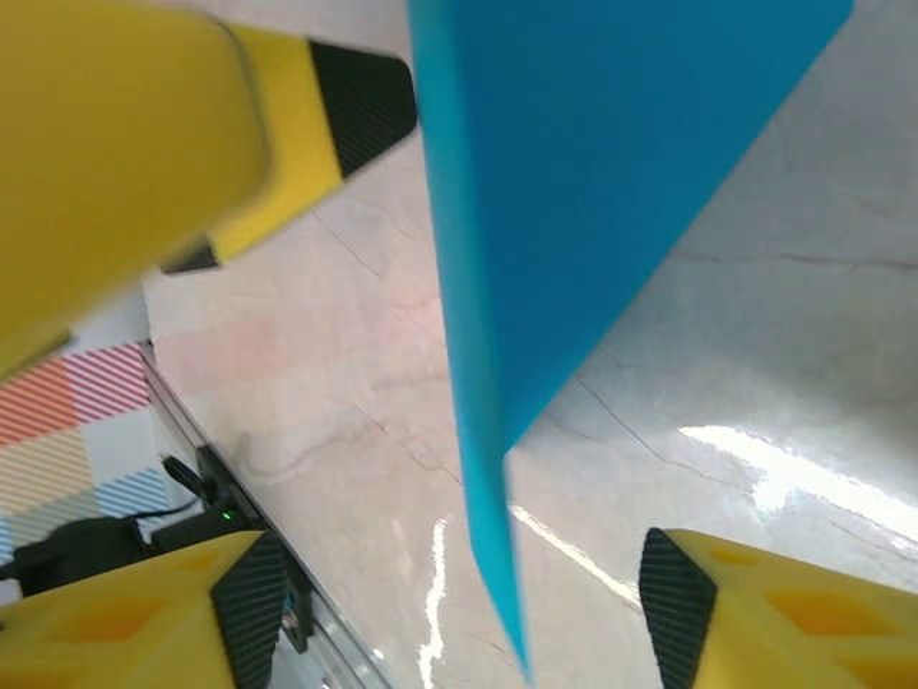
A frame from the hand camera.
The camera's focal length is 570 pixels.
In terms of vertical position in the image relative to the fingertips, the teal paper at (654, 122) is further up.
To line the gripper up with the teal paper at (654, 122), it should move 4 centimetres right and 6 centimetres up.
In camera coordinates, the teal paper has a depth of 11 centimetres.
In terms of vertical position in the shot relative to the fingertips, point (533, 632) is further down.
